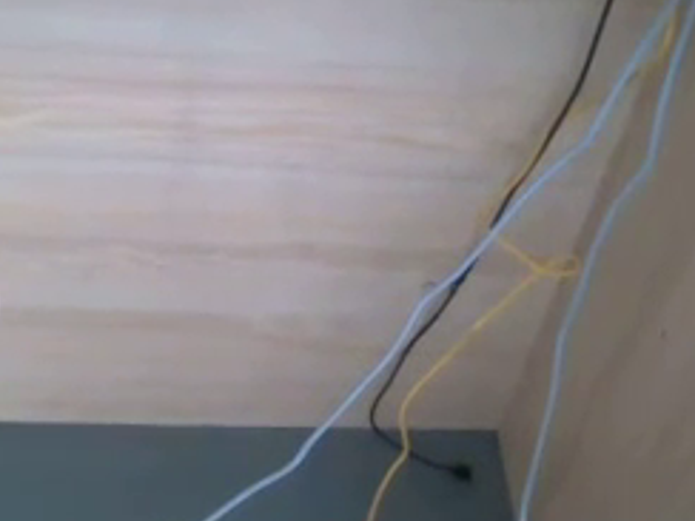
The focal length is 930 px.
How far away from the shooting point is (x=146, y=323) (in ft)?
3.352

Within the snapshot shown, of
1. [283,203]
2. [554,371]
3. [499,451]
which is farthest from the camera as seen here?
[499,451]

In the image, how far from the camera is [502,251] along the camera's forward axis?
38.75 inches

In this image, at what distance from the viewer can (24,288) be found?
3.212 ft

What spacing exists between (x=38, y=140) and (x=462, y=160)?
38.2 cm

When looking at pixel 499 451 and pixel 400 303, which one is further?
pixel 499 451

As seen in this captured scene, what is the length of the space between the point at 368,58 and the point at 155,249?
0.946 feet

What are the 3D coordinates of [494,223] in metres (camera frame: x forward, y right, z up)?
(0.961, 0.141, 0.031)

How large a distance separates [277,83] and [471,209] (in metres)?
0.232

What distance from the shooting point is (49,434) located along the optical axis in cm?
110.4

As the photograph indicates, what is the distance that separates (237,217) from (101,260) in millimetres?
147

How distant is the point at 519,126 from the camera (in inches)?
34.94

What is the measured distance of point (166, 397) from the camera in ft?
3.635

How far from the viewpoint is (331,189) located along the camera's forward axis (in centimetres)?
91.9

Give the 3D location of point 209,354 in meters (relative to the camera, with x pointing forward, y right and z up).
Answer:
(1.061, -0.152, -0.109)

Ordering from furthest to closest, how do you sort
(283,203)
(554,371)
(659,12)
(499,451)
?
(499,451), (554,371), (283,203), (659,12)

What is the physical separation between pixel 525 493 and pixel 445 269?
0.287m

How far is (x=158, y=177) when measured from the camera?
89.6 centimetres

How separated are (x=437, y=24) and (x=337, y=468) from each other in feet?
1.765

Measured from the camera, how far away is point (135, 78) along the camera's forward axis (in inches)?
32.47

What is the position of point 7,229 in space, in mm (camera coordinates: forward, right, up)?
(924, -327, 26)

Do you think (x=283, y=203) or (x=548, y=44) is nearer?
(x=548, y=44)

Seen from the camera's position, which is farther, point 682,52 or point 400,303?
point 400,303
